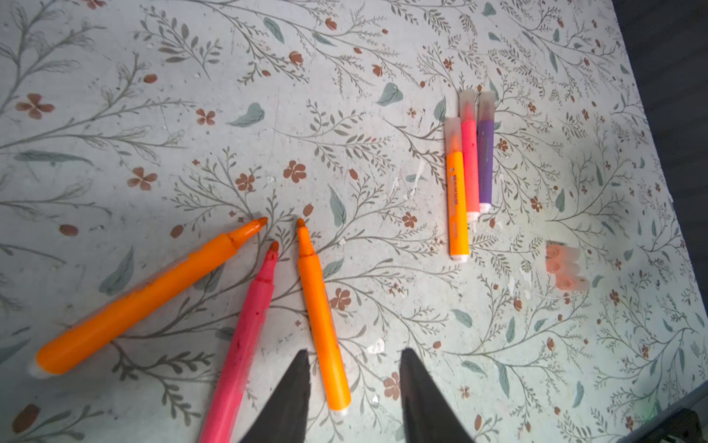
1. A scanner reads this picture one horizontal line at a time, beginning with the top line. Which of the orange pen at (92, 334) or the purple pen at (488, 99) does it reach first?
[A] the orange pen [B] the purple pen
[B]
2. Were the orange pen at (92, 334) and the purple pen at (488, 99) swapped, would the camera then see the purple pen at (488, 99) to the right or left of the orange pen at (92, 334)?
[A] right [B] left
[B]
3. Suppose a coordinate system puts the orange pen at (92, 334) at a higher x than the purple pen at (488, 99). Toward which image side, left or right, does x increase?
[A] right [B] left
[B]
4. Would the purple pen at (488, 99) have a smaller row number than the orange pen at (92, 334) in an image array where row 0 is the top?
[A] yes [B] no
[A]
